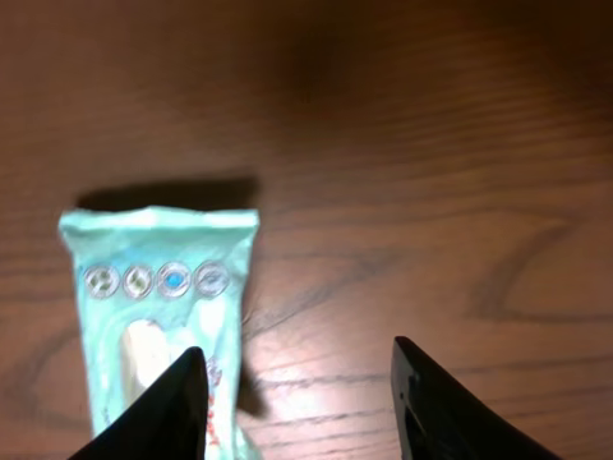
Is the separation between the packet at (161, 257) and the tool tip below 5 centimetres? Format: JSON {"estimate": false}
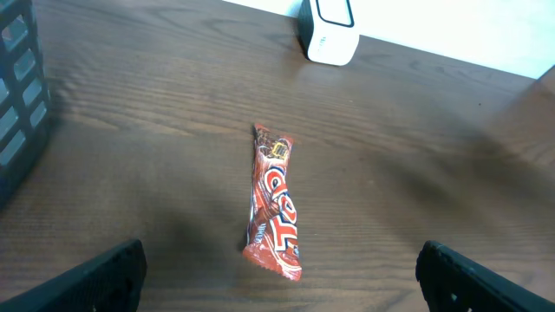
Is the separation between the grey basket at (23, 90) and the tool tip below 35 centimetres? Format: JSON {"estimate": true}
